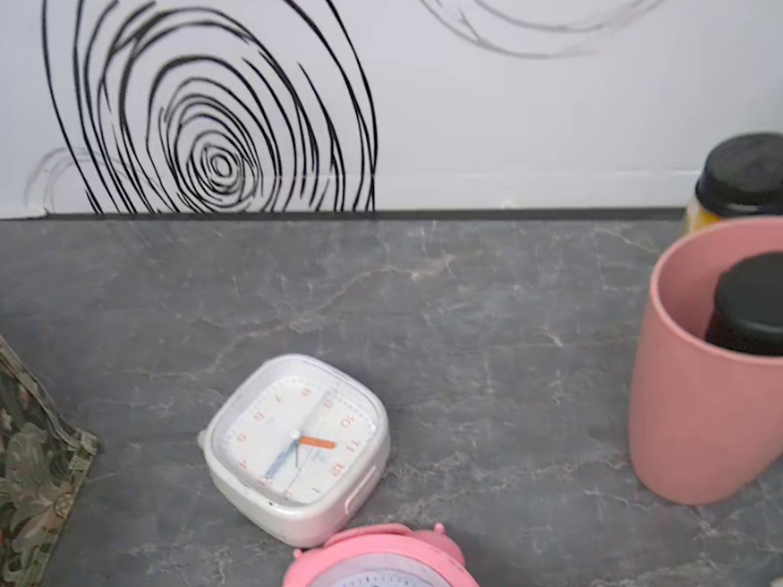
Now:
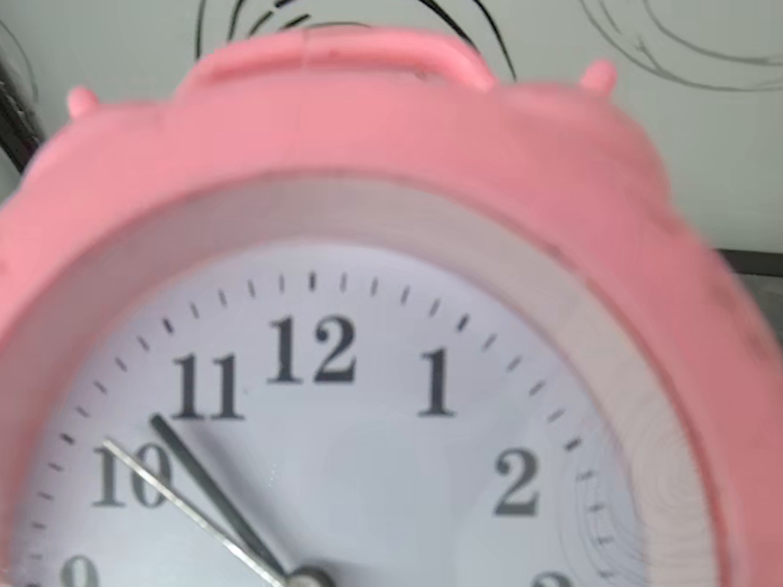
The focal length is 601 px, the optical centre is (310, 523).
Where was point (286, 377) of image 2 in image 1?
moved
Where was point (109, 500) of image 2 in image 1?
moved
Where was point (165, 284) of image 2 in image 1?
moved
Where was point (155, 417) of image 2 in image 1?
moved
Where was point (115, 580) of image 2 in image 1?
moved
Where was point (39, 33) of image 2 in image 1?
out of view
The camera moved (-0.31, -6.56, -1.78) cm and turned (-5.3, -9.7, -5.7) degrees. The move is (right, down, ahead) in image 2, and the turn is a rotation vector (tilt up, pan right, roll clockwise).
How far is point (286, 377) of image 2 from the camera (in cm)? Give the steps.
In image 1: it moved, so can't triangulate
Depth by eye ≈ 7.4 cm
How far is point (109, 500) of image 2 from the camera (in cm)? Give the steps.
In image 1: it moved, so can't triangulate
Depth by eye ≈ 7.6 cm
